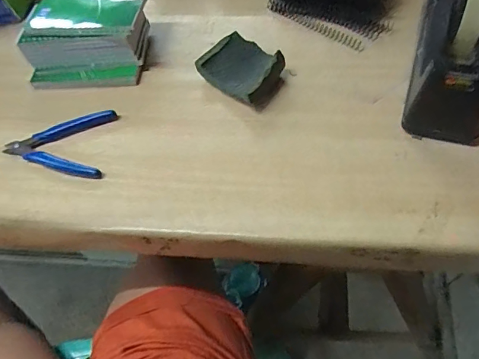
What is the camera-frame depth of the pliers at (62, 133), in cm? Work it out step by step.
Edges: (3, 152), (118, 116)
Actual size across the view ~ 13.2 cm
Size in the image = sqrt((118 - 3)**2 + (152 - 116)**2) = 121 px
Focal length ~ 420 px
Depth = focal length * actual size / size in the image = 420 * 13.2 / 121 = 45.8 cm
